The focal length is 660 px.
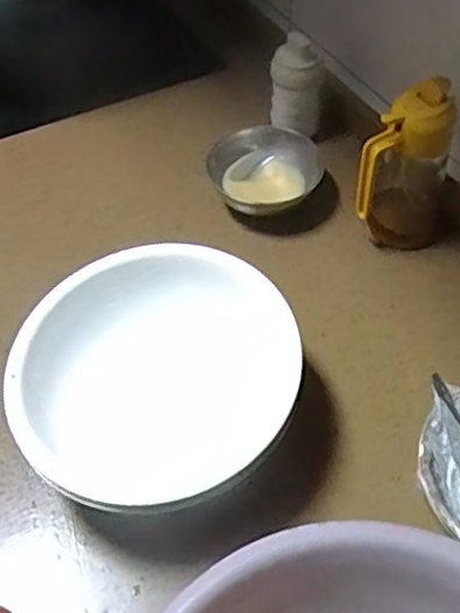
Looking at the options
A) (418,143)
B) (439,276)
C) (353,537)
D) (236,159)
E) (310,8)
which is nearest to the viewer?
(353,537)

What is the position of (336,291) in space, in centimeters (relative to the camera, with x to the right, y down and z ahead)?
(11.2, -1.7, 68.8)

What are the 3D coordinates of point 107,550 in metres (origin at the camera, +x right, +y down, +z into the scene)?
(-0.094, 0.188, 0.549)

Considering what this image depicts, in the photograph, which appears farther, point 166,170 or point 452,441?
point 166,170

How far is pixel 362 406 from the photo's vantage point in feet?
2.004

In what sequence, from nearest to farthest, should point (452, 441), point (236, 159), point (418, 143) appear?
1. point (452, 441)
2. point (418, 143)
3. point (236, 159)

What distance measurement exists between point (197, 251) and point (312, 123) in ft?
1.057

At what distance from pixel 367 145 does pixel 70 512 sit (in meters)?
0.417

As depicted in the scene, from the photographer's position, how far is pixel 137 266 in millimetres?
582

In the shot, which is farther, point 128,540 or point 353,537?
point 128,540

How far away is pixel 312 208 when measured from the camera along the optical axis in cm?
72.9

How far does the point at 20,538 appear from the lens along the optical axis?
0.556 metres

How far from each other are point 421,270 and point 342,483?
0.250 m

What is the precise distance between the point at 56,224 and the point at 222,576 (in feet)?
1.523

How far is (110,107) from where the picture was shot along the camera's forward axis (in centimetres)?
88.0

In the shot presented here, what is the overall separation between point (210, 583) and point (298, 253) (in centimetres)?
38.7

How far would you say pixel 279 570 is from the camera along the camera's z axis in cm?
43.0

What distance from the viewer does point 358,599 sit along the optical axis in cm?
45.6

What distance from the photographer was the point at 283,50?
73.9 centimetres

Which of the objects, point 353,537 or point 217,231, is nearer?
point 353,537

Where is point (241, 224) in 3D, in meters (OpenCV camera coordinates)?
(0.013, -0.094, 0.741)

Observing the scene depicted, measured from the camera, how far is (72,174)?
811mm

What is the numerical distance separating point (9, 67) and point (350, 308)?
0.696m
